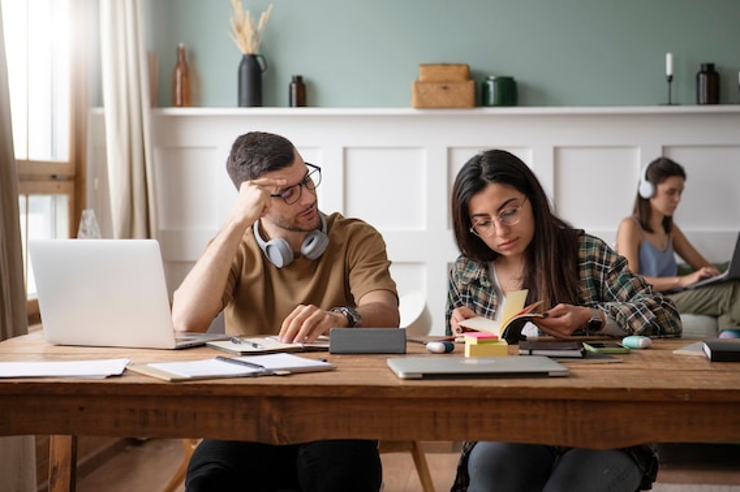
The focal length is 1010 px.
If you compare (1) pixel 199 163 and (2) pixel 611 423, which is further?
(1) pixel 199 163

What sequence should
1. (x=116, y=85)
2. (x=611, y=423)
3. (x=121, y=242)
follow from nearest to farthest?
(x=611, y=423) → (x=121, y=242) → (x=116, y=85)

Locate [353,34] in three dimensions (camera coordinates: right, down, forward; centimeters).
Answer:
(-8, -99, 475)

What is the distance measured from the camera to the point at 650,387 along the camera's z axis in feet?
5.68

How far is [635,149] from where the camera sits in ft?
15.2

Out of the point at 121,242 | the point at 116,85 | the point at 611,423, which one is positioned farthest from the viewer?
the point at 116,85

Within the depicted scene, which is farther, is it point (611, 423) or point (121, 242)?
point (121, 242)

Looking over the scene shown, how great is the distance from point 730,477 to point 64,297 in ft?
8.79

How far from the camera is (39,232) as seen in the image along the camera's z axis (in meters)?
3.97

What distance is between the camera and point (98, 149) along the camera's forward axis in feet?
14.3

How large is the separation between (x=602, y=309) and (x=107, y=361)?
3.69 ft

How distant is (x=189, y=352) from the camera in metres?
2.20

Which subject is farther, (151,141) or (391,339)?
(151,141)

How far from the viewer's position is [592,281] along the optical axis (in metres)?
2.46

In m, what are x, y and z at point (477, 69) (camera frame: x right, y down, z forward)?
(0.50, -0.82, 4.69)

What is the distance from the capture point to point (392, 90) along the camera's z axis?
4745 mm

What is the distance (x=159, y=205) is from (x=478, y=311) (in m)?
2.63

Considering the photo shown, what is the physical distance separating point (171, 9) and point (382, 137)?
3.88ft

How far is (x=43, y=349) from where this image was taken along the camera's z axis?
7.40 feet

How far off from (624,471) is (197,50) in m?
3.41

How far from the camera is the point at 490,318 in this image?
2.55 metres

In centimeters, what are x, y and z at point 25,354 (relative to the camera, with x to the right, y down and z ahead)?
(-74, 23, 218)

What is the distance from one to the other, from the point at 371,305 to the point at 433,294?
220 centimetres
